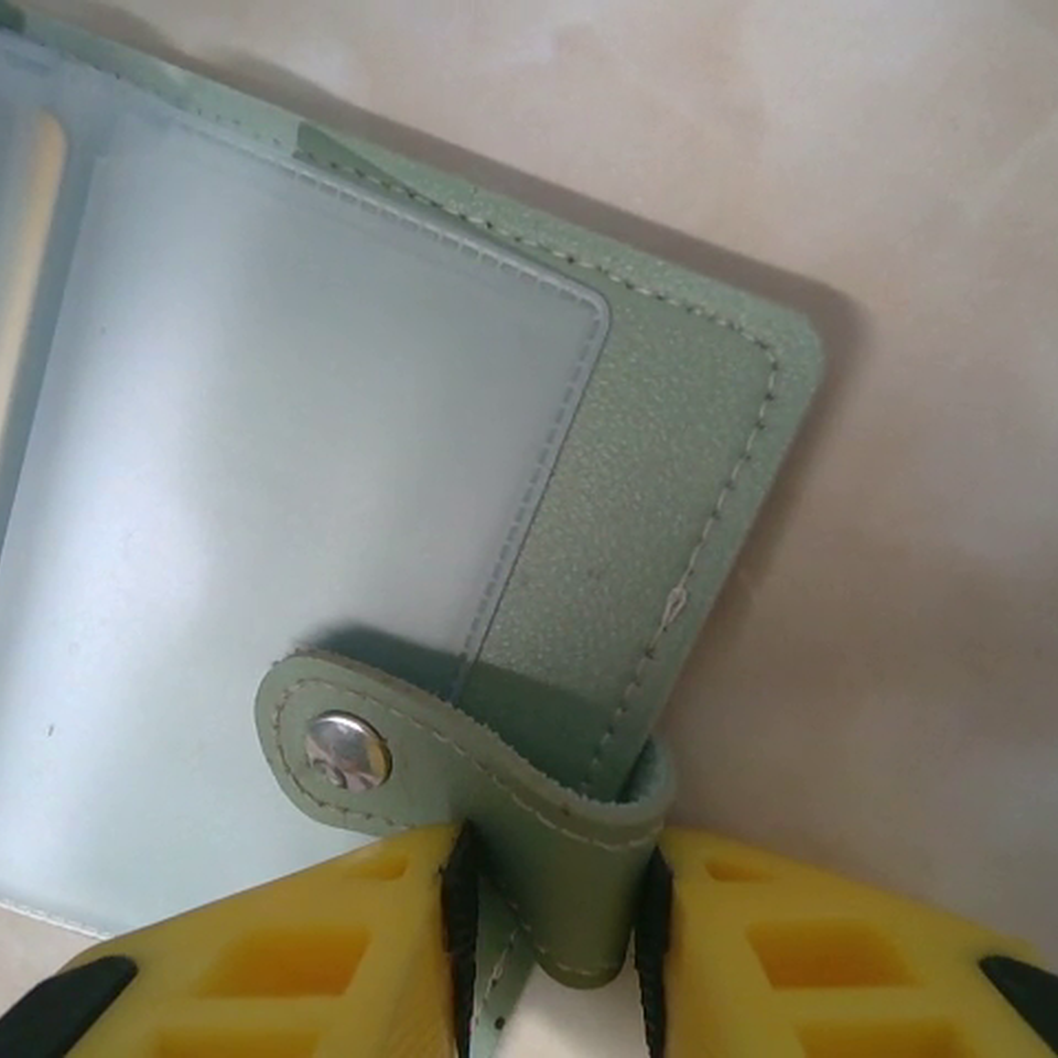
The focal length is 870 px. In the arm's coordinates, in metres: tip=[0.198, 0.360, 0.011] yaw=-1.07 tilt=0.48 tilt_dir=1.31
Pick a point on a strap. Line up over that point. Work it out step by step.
Strap: pixel (567, 854)
Where the gripper would land: (561, 866)
Gap right in the picture ≈ 0.004 m
Gap up in the picture ≈ 0.007 m
Picture right, in the arm's axes = (cos(yaw), sin(yaw)) = (cos(-1.07), sin(-1.07)) = (0.480, -0.877)
Picture up, in the arm's axes = (-sin(yaw), cos(yaw)) = (0.877, 0.480)
Move = gap right × picture right + gap up × picture up = 0.004 × (0.480, -0.877) + 0.007 × (0.877, 0.480) = (0.008, 0.000) m
New position = tip + move = (0.198, 0.360) + (0.008, 0.000) = (0.206, 0.360) m
Length of the move = √(0.008² + 0.000²) = 0.008 m
Already lined up (within 0.02 m)? 0.008 < 0.02, so yes
